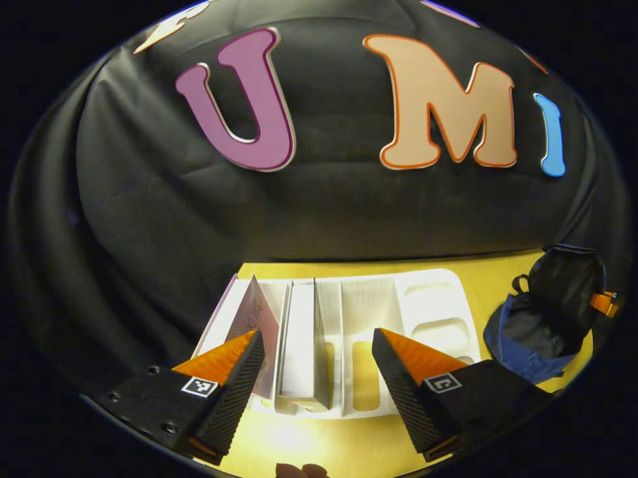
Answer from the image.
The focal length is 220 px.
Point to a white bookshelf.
(423, 302)

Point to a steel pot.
The camera can't see the steel pot from here.

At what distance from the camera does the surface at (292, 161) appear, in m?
The surface at (292, 161) sits about 0.358 meters away.

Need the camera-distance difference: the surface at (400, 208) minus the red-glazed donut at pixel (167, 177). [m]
There isn't a red-glazed donut in this view.

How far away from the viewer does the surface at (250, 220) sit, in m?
About 0.469 meters.

